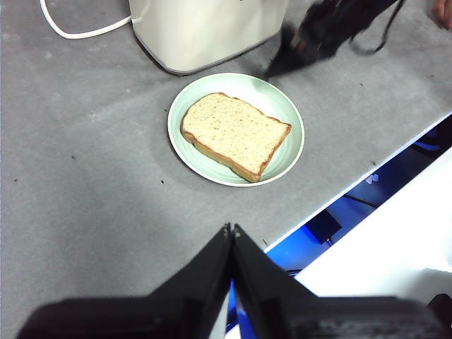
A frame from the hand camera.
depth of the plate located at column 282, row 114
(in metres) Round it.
0.50 m.
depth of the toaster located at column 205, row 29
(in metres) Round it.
0.45 m.
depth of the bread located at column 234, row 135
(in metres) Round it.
0.46 m.
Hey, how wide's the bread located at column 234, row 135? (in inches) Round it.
5 in.
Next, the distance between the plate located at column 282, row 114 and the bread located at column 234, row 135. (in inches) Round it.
4 in.
